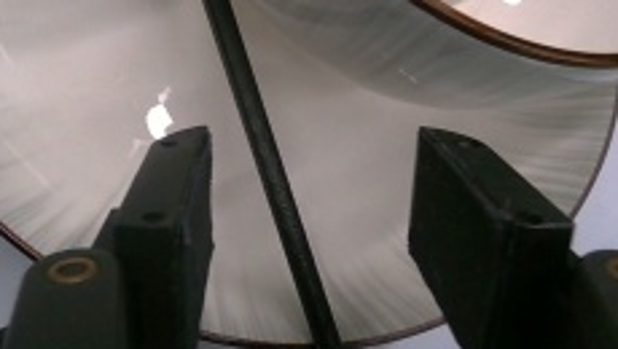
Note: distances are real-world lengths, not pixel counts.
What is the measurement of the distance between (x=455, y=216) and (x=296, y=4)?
46mm

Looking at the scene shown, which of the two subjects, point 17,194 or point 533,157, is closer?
point 17,194

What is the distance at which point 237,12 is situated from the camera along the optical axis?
15.0 cm

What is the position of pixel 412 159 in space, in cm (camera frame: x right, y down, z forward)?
(2.7, -0.4, 15.7)

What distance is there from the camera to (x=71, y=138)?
0.126m

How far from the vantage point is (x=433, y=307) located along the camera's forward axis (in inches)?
4.93

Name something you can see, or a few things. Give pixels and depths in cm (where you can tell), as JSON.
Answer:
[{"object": "black chopstick", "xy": [256, 132]}, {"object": "white plate", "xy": [9, 73], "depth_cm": 12.3}]

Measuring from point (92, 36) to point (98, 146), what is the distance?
1.10 inches

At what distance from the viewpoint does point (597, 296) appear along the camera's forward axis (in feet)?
0.223

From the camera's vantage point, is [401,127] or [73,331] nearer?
[73,331]

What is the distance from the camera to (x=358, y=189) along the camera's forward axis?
5.90 inches

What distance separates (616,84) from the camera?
15.4cm

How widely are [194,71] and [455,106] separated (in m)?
0.069

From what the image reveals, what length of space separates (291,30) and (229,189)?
0.138 ft

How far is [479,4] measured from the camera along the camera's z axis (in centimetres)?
15.4

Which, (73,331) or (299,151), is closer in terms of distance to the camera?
(73,331)

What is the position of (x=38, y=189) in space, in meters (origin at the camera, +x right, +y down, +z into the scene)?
(-0.055, 0.003, 0.113)

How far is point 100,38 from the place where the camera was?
0.446 ft
